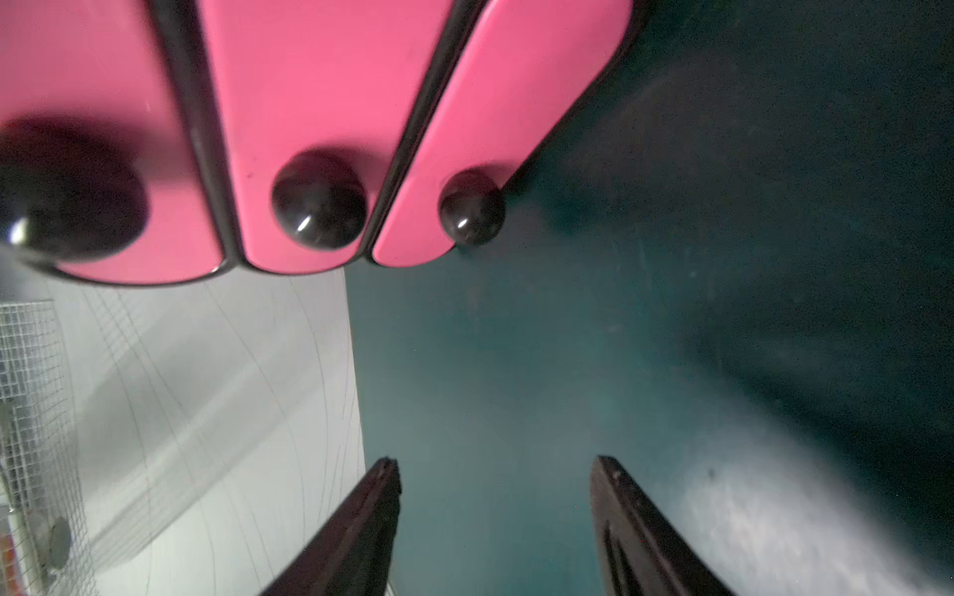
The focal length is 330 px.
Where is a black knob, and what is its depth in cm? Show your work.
Position in the image: (319, 205)
Endpoints: (304, 245), (335, 158)
Size in pixels = √((335 − 304)² + (245 − 158)²) = 92 px
Real size ≈ 2.9 cm
Depth = focal length × real size ÷ size in pixels = 330 × 2.9 ÷ 92 = 10.4 cm
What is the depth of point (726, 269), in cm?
10.5
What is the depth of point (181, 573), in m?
0.496
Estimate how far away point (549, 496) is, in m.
0.178
